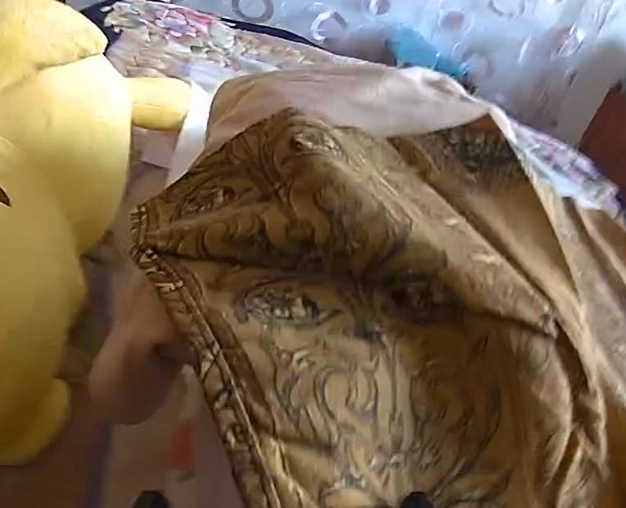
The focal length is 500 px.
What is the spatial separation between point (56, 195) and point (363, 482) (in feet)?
1.051

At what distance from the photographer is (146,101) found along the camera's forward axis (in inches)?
17.59

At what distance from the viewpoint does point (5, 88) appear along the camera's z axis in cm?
26.7

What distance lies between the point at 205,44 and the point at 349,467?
3.579 ft

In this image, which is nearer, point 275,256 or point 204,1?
point 275,256

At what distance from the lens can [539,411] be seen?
0.128 meters

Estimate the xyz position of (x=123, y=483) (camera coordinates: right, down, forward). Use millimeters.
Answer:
(-136, 158, 313)

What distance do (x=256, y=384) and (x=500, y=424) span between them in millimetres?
70

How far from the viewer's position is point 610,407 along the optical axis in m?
0.156

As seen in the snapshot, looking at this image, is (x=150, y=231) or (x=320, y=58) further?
(x=320, y=58)

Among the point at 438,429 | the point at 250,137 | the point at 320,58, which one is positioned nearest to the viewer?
the point at 438,429

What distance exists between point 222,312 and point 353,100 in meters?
0.144

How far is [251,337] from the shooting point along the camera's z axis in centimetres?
11.3

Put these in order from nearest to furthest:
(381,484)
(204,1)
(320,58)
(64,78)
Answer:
(381,484)
(64,78)
(320,58)
(204,1)

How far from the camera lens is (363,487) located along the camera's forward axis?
0.095 m

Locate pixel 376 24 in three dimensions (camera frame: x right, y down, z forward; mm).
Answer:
(247, -907, 1822)

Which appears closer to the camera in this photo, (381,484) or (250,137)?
(381,484)

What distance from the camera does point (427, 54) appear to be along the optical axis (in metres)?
1.795

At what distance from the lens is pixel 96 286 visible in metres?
0.400

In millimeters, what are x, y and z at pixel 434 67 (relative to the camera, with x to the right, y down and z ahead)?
(448, -718, 1777)

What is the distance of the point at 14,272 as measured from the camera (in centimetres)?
25.7

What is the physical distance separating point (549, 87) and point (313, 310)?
219.6 centimetres

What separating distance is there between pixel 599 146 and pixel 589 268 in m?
2.108
